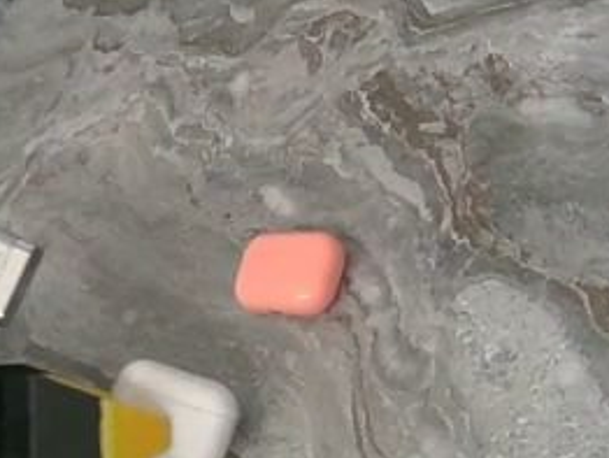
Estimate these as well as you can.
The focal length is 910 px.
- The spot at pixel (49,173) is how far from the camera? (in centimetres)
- 67.0 centimetres.
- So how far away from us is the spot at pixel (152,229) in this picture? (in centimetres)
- 57.1 centimetres.
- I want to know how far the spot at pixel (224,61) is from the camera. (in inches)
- 24.5 inches.
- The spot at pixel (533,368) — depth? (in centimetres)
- 39.4 centimetres.
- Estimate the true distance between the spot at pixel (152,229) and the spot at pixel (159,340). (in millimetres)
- 84 millimetres.
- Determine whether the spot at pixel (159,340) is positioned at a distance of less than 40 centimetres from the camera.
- No.
